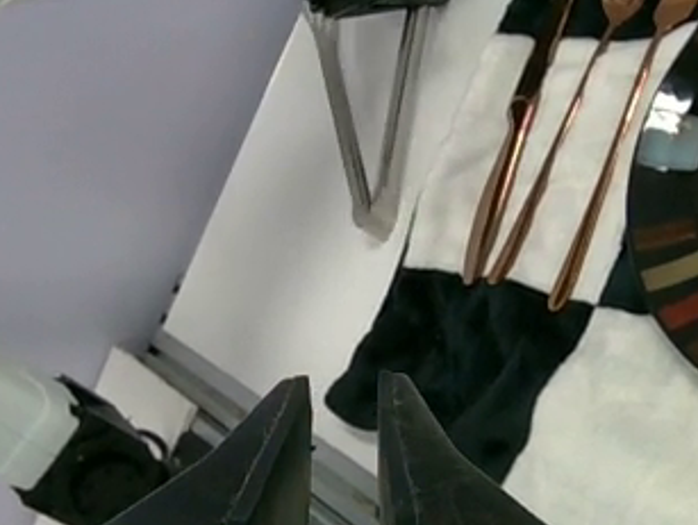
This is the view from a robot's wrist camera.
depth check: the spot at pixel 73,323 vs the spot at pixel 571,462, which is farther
spot at pixel 73,323
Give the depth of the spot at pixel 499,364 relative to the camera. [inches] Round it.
18
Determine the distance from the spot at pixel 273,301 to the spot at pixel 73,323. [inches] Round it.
10
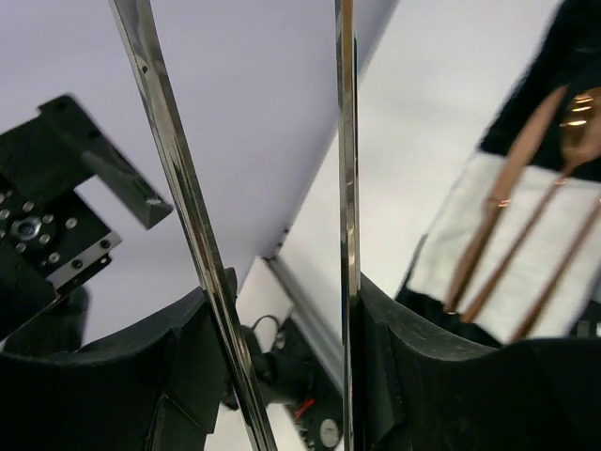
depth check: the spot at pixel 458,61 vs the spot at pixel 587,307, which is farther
spot at pixel 458,61
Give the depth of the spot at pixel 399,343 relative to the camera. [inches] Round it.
3
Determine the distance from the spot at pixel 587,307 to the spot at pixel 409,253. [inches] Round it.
7
